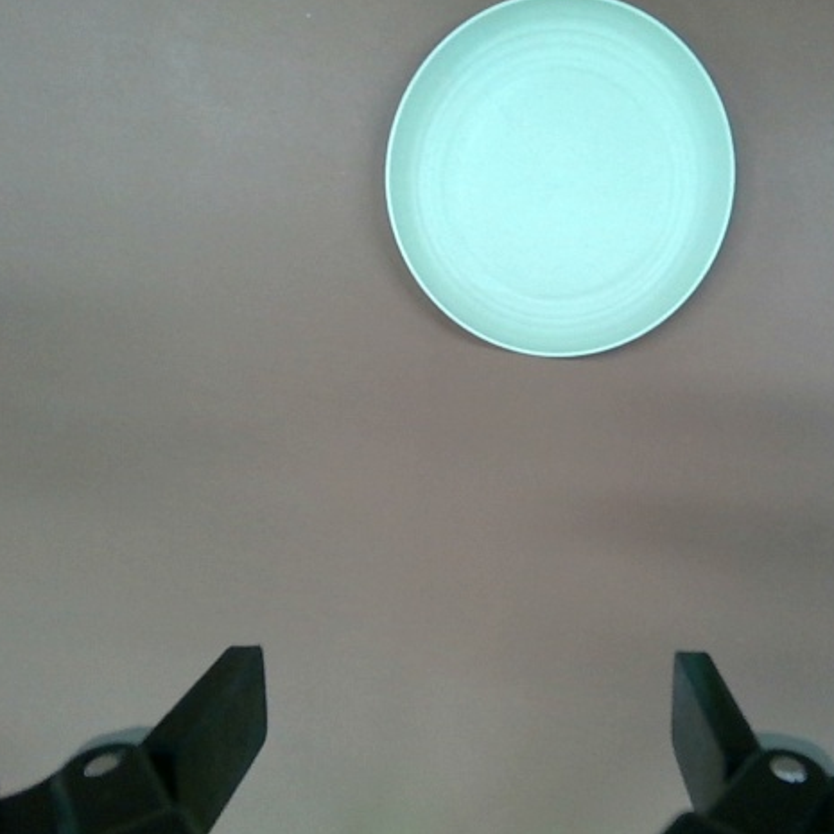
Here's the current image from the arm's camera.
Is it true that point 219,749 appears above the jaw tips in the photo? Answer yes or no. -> no
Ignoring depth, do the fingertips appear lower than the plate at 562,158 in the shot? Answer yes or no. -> yes
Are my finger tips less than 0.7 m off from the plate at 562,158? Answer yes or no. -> yes
